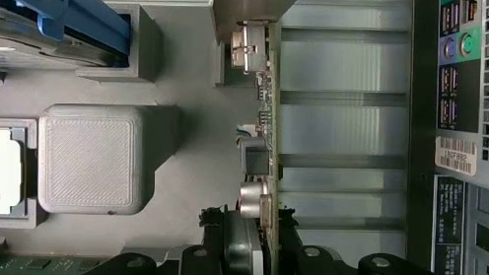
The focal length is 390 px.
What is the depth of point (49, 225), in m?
0.238
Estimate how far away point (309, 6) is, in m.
0.241
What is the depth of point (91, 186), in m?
0.099
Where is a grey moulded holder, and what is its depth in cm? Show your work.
Pixel: (95, 157)
Edges: (109, 104), (109, 214)
Size in the image = 214 - 104 = 110 px
Real size: about 2.8 cm
Depth = focal length * real size / size in the image = 390 * 2.8 / 110 = 9.9 cm
